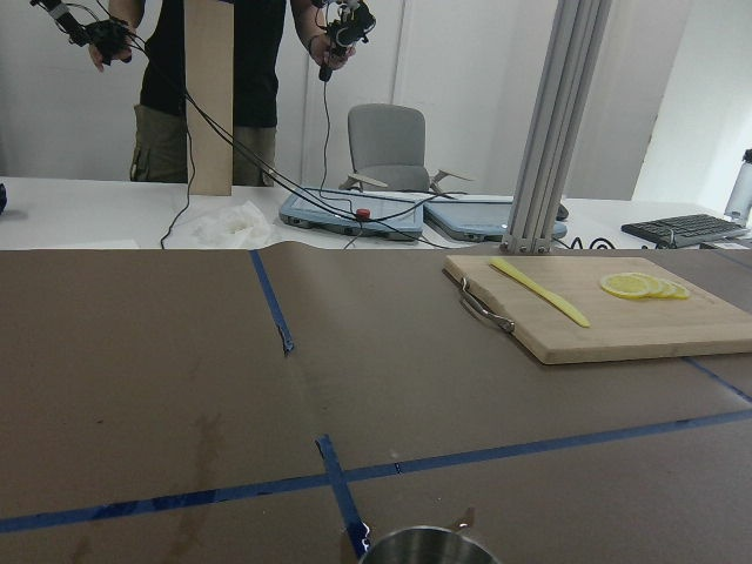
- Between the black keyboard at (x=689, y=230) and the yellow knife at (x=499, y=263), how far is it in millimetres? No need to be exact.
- A straight line from the yellow knife at (x=499, y=263) to the black keyboard at (x=689, y=230) would be 998 mm long.
